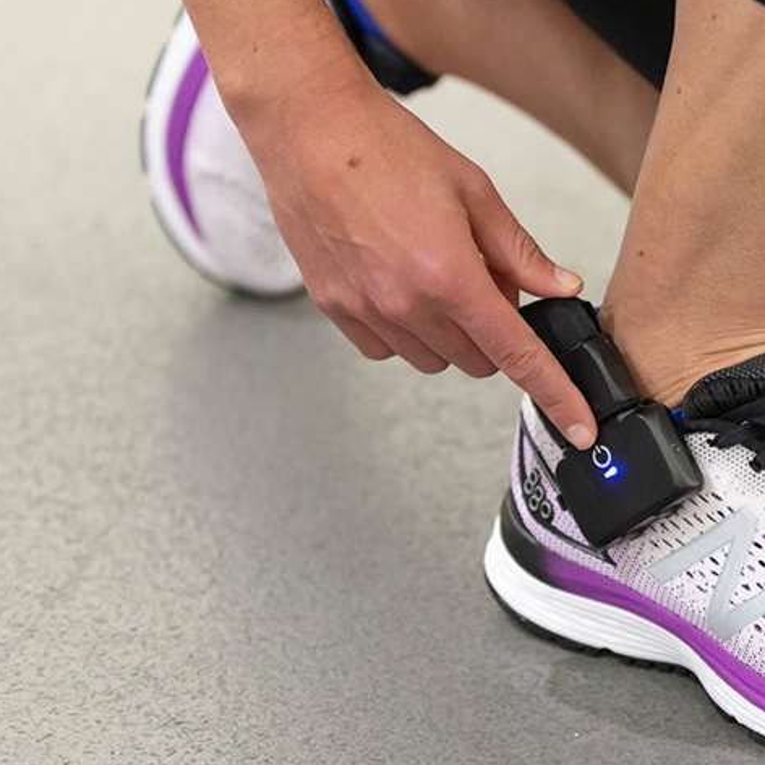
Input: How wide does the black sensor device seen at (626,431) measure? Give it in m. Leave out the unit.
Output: 0.044
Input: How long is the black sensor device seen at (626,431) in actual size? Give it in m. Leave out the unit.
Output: 0.096
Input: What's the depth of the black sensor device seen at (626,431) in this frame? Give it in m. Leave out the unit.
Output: 0.927
